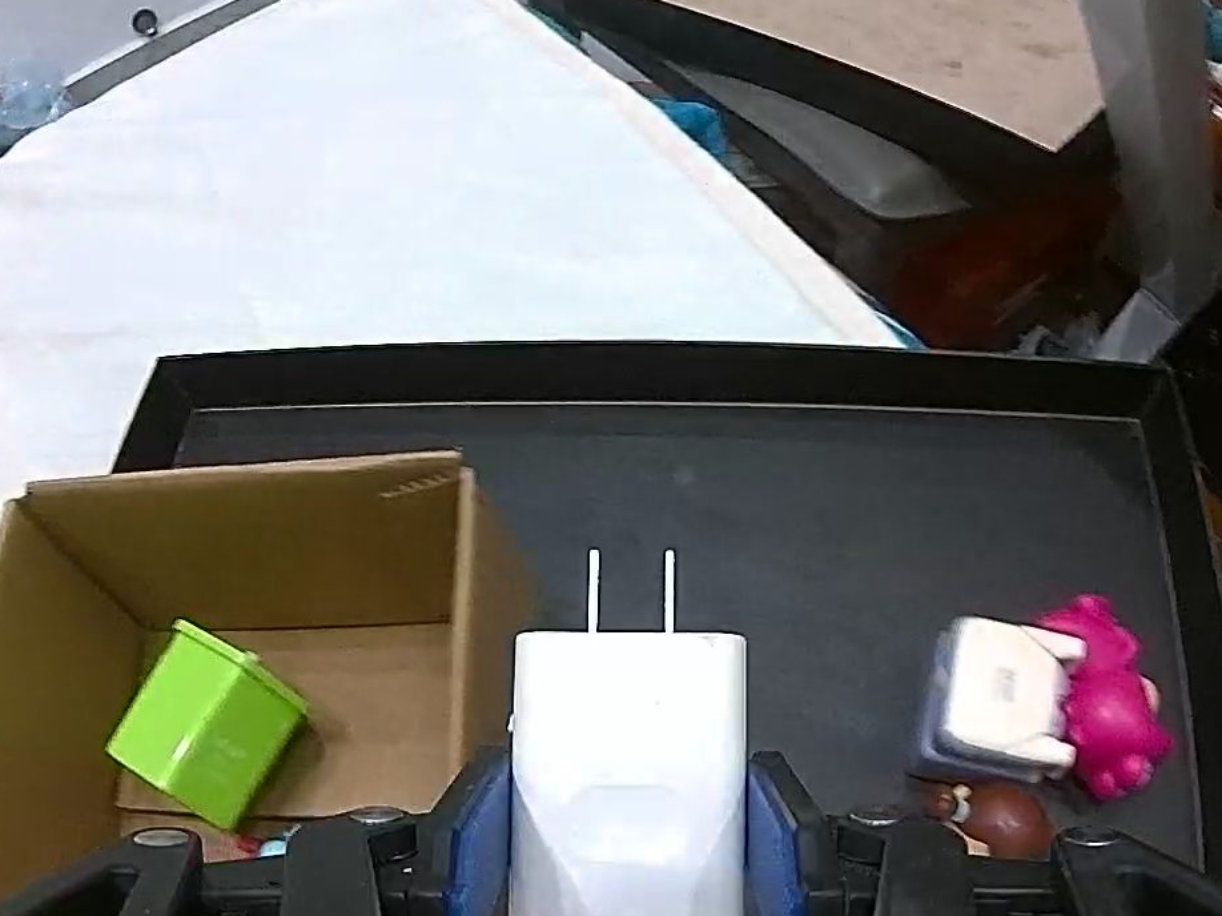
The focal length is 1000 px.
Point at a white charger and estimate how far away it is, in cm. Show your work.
Location: (627, 726)
Edge pixels: (511, 739), (744, 740)
Size in the image = sqrt((744 - 511)^2 + (740 - 739)^2) = 233 px
Physical size ≈ 3.1 cm
Distance from the camera = focal length * physical size / size in the image = 1000 * 3.1 / 233 = 13.3 cm
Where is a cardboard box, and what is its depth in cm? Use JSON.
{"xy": [376, 582], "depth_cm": 29.9}
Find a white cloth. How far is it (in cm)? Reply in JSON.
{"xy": [390, 155], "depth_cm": 47.6}
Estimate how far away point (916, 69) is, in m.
0.518
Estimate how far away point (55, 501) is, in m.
0.258
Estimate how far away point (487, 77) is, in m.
0.502
